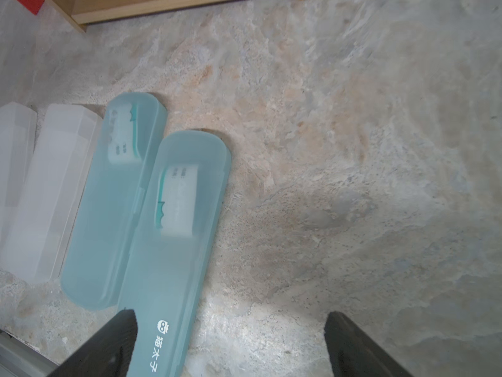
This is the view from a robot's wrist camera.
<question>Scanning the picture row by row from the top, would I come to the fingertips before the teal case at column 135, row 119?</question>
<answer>no</answer>
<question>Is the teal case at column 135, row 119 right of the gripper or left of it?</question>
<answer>left</answer>
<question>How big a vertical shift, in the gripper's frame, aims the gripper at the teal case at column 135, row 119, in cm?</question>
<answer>5.5 cm up</answer>
